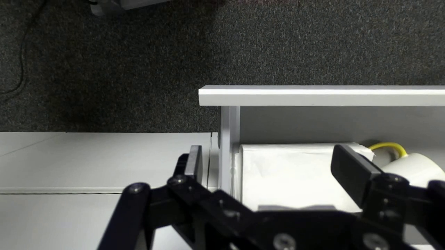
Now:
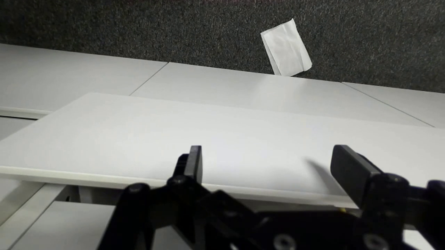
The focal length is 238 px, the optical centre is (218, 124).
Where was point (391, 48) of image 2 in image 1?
hidden
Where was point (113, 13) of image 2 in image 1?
[162, 98]
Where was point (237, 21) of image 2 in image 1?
hidden
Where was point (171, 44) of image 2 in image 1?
[209, 117]
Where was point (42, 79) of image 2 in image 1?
[140, 161]
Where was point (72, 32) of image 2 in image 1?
[129, 116]
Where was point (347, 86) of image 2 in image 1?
hidden
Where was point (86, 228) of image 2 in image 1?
out of view
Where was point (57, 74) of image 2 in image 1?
[145, 155]
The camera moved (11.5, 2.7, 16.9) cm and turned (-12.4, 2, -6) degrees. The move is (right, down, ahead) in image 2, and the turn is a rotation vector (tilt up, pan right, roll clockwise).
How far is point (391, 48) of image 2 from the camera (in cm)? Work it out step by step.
In image 1: hidden, so can't triangulate
Estimated depth ≈ 93.3 cm
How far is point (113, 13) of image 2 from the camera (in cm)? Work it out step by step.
In image 1: (162, 98)
Lens distortion: small
Without the rotation = (162, 98) rotated by (12.4, -2, 6) degrees = (156, 37)
Disparity in x = 156 - 113 = 43 px
Pixels from centre = 156 - 218 = -62 px
Depth = (focal length × move right - pixels from centre × move ahead) / disparity = (238 × 11.5 - (-62) × 16.9) / 43 = (2737 - (-1047.8)) / 43 = 3784.8 / 43 = 88.0 cm
